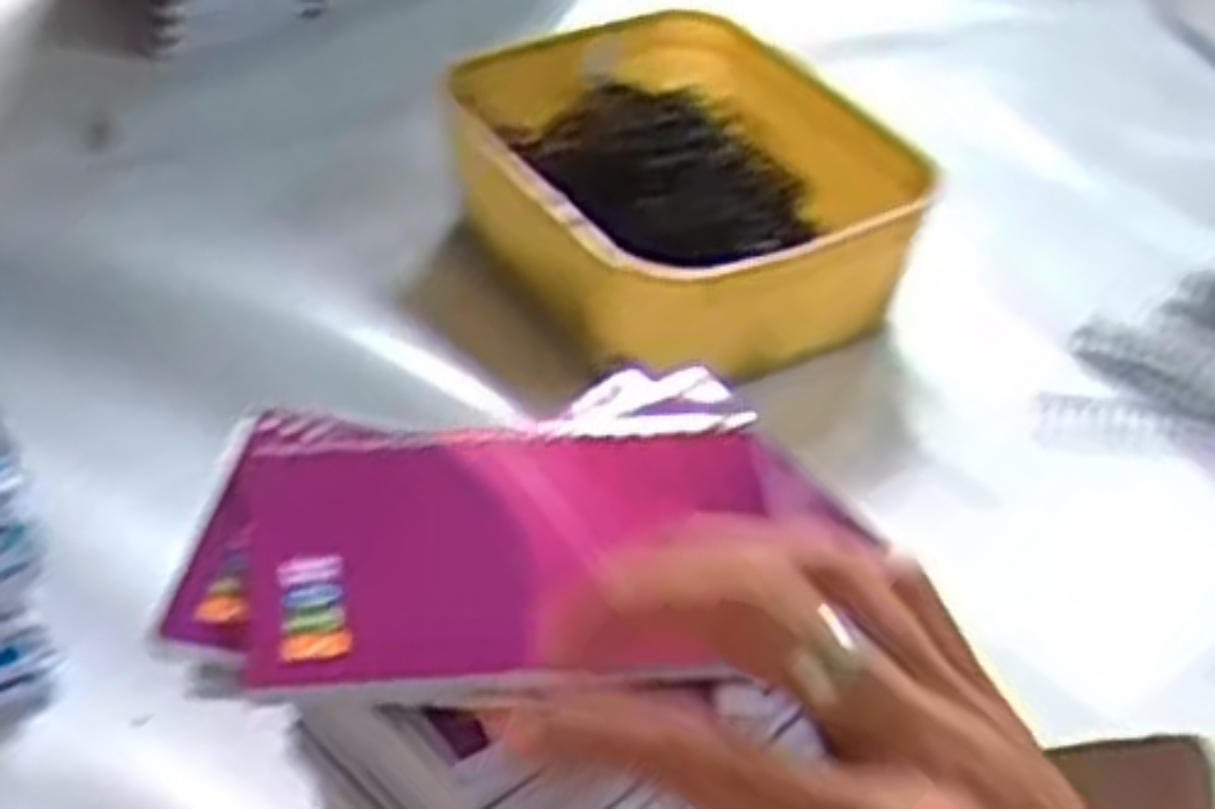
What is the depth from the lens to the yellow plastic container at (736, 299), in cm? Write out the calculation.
Edge pixels: (457, 174), (940, 177)
Physical size across the view ≈ 20.8 cm
Size in the image = sqrt((940 - 457)^2 + (177 - 174)^2) = 483 px
Focal length ≈ 1600 px
Depth = focal length * physical size / size in the image = 1600 * 20.8 / 483 = 68.9 cm
